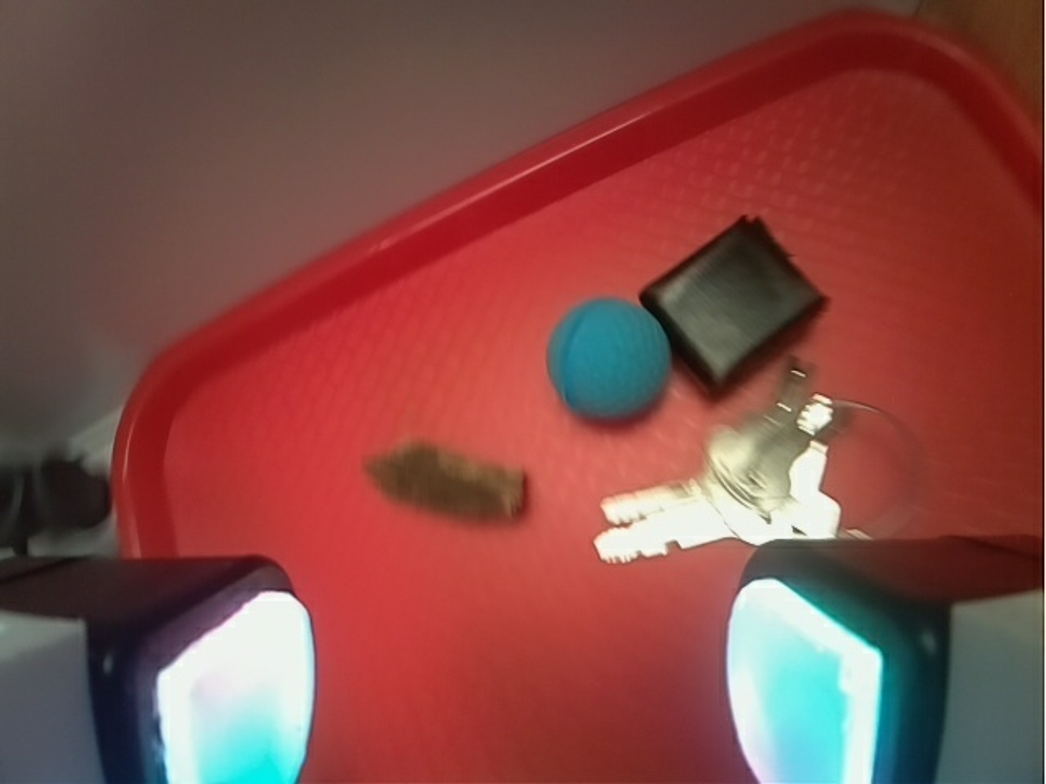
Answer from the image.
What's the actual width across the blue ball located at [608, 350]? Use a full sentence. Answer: Side to side, the width of the blue ball located at [608, 350] is about 40 millimeters.
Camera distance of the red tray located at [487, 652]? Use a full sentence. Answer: From where the picture was taken, the red tray located at [487, 652] is about 191 millimeters away.
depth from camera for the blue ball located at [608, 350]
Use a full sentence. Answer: The estimated depth of the blue ball located at [608, 350] from the camera is 171 millimeters.
